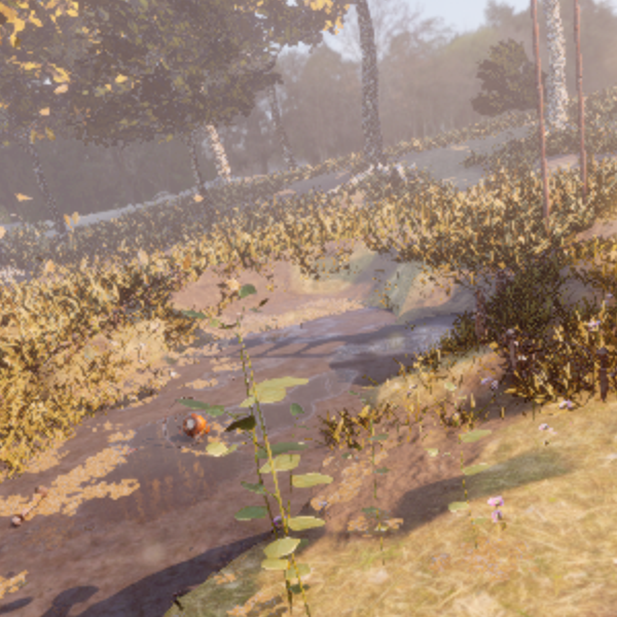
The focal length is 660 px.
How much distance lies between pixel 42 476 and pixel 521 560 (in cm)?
959

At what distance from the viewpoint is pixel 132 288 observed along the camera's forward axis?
77.7 feet

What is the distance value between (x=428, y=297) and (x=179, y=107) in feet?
119

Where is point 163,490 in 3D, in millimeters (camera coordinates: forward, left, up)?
(10472, 2408, -3053)

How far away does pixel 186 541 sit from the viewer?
856 cm

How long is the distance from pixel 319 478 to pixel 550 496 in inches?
116

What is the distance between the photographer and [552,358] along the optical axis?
36.6ft

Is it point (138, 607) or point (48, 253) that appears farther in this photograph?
point (48, 253)

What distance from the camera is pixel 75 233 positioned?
201 feet

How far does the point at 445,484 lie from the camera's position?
8357 mm

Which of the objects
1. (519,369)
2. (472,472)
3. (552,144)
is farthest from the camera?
(552,144)

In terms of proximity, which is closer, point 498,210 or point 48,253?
point 498,210

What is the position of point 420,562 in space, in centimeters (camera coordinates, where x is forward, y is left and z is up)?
(660, -119, -270)

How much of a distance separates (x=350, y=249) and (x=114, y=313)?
32.1ft

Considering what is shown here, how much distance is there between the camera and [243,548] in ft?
26.6

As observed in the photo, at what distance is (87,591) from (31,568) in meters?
1.38

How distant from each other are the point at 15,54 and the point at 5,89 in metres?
7.04

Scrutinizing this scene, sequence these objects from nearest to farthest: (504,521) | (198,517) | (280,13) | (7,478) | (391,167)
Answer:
(504,521) < (198,517) < (7,478) < (391,167) < (280,13)

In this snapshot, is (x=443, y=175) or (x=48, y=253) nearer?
(x=443, y=175)

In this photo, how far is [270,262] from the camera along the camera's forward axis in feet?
90.4

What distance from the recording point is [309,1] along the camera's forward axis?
60302 millimetres

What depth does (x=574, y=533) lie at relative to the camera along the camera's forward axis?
20.5 feet

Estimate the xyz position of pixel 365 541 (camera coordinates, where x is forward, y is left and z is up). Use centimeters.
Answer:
(747, -67, -280)
